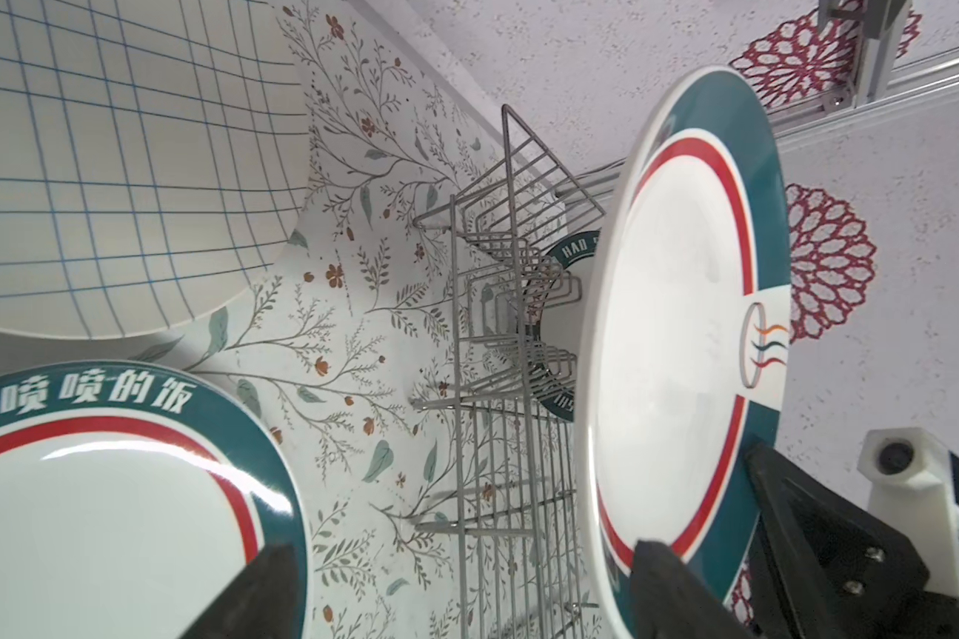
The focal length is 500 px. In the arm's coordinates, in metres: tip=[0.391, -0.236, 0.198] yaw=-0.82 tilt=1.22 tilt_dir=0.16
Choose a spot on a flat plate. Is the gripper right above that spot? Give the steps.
Flat plate: at (27, 577)
Going straight down, the gripper lands at: (56, 546)
Offset right in the image ≈ -0.006 m
Offset up in the image ≈ -0.009 m
Image right, in the arm's axes = (cos(yaw), sin(yaw)) = (cos(-0.82), sin(-0.82)) = (0.682, -0.731)
Image up, in the arm's axes = (-sin(yaw), cos(yaw)) = (0.731, 0.682)
Move = offset right * image right + offset up * image up = -0.006 * (0.682, -0.731) + (-0.009) * (0.731, 0.682) = (-0.011, -0.002) m
Goal = tip + move = (0.391, -0.236) + (-0.011, -0.002) = (0.380, -0.238) m
Distance to move = sqrt((-0.011)^2 + (-0.002)^2) = 0.011 m
Lined up (within 0.02 m)? 0.011 < 0.02, so yes
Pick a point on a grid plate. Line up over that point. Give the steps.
Grid plate: at (27, 75)
Going straight down, the gripper lands at: (56, 546)
Offset right in the image ≈ -0.061 m
Offset up in the image ≈ 0.168 m
Image right, in the arm's axes = (cos(yaw), sin(yaw)) = (cos(-0.82), sin(-0.82)) = (0.682, -0.731)
Image up, in the arm's axes = (-sin(yaw), cos(yaw)) = (0.731, 0.682)
Move = offset right * image right + offset up * image up = -0.061 * (0.682, -0.731) + 0.168 * (0.731, 0.682) = (0.081, 0.159) m
Goal = tip + move = (0.391, -0.236) + (0.081, 0.159) = (0.472, -0.077) m
Distance to move = sqrt(0.081^2 + 0.159^2) = 0.178 m
Lined up to begin with (within 0.02 m)? 0.178 >= 0.02, so no
